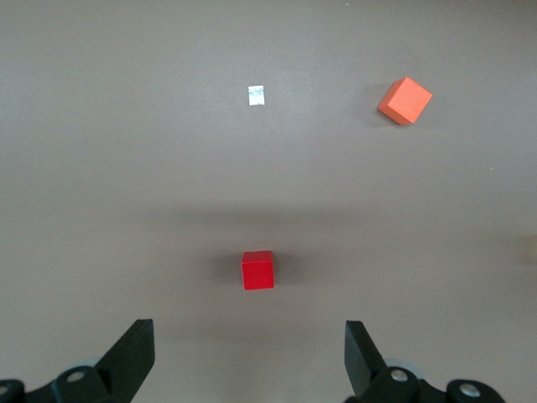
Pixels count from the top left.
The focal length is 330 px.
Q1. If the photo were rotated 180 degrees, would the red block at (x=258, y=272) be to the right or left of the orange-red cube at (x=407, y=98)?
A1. Right.

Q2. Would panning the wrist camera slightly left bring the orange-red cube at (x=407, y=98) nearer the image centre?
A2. No.

